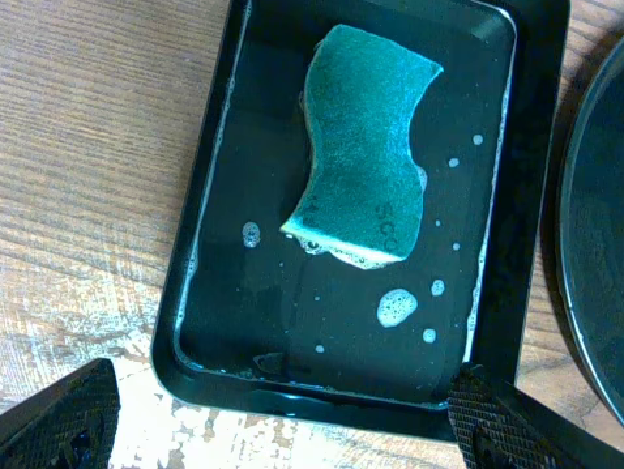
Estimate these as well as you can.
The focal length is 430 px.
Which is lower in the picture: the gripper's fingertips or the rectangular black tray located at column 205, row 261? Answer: The gripper's fingertips.
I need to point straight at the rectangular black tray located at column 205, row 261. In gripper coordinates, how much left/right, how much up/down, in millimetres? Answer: Left by 43 mm, then down by 43 mm.
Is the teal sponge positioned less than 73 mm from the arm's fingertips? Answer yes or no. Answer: No.
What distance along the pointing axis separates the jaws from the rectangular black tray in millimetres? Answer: 132 mm.
